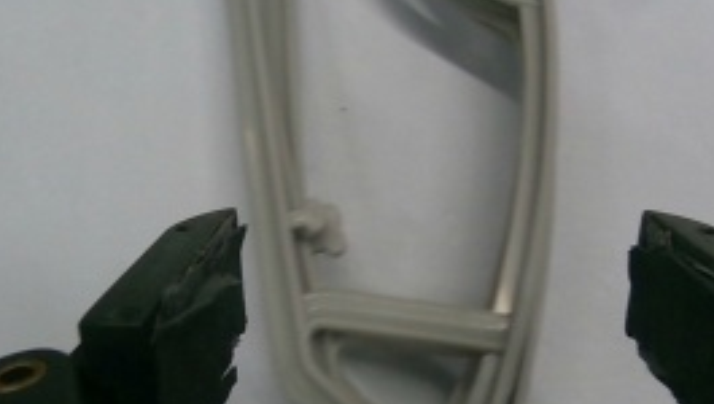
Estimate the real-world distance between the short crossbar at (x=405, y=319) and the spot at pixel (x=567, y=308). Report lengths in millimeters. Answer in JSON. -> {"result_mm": 52}
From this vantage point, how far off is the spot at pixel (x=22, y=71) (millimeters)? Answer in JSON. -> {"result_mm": 222}
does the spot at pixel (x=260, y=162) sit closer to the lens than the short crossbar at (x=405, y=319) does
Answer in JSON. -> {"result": false}
